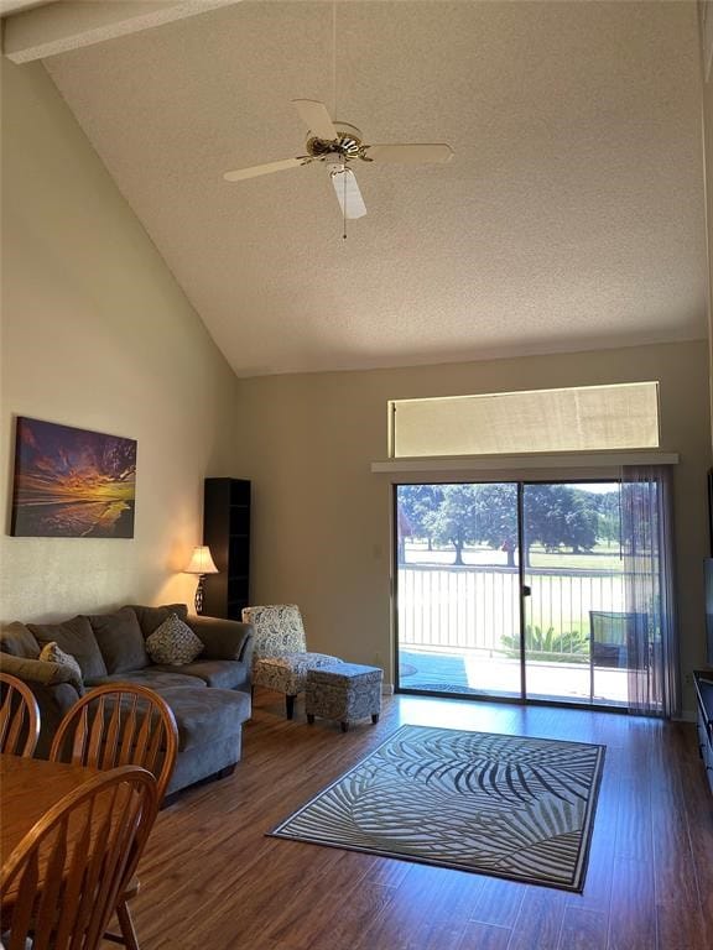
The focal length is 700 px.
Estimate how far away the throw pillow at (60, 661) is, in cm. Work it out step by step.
Edges: (40, 652), (83, 688)
Actual size ≈ 35.0 cm
Size in pixels = sqrt((83 - 40)^2 + (688 - 652)^2) = 56 px
Distance from the camera = focal length * actual size / size in pixels = 700 * 35.0 / 56 = 437.5 cm
